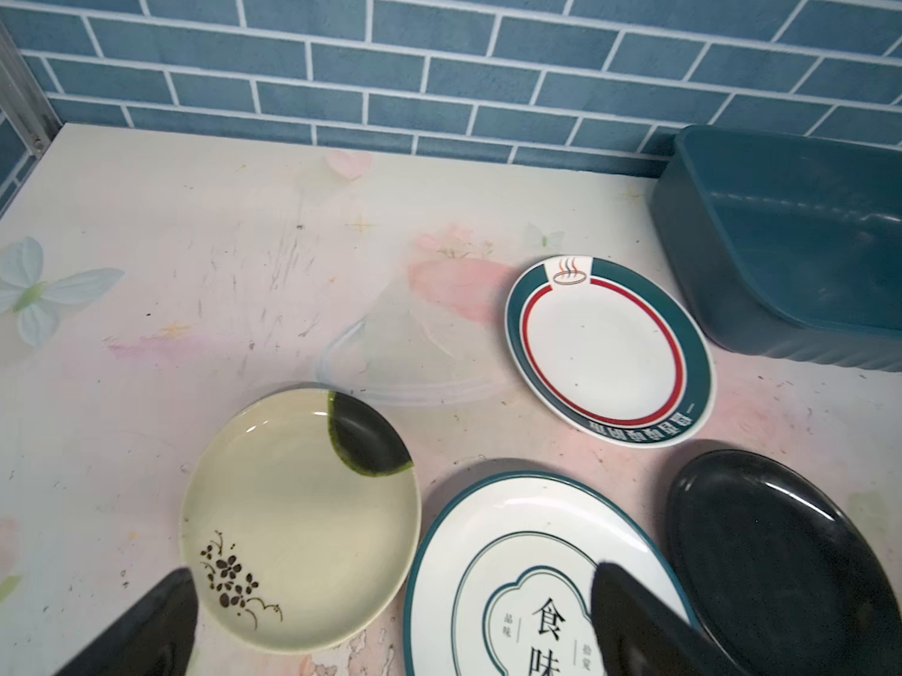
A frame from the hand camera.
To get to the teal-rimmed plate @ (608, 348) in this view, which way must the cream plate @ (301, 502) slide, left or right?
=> right
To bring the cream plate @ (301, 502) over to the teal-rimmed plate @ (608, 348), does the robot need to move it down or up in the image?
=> up
